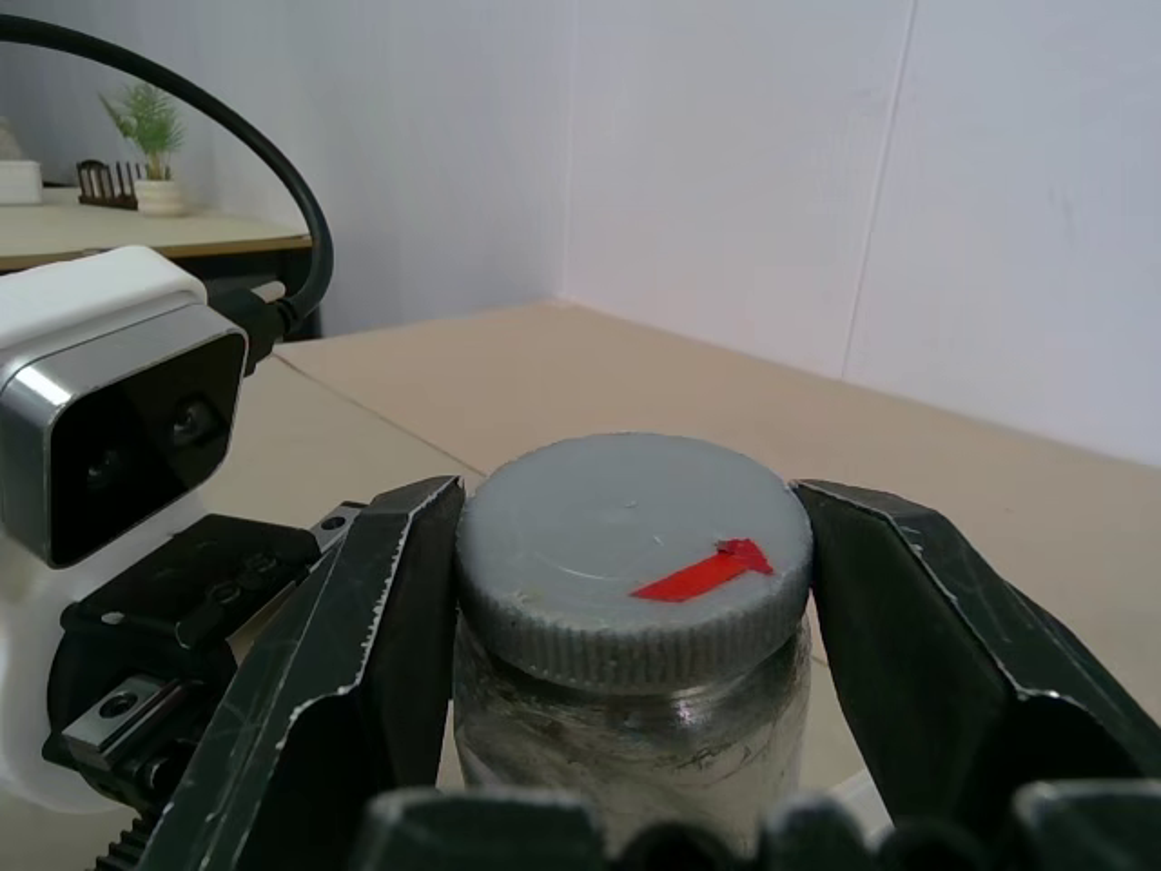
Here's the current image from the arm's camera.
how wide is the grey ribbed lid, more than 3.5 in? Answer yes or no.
No.

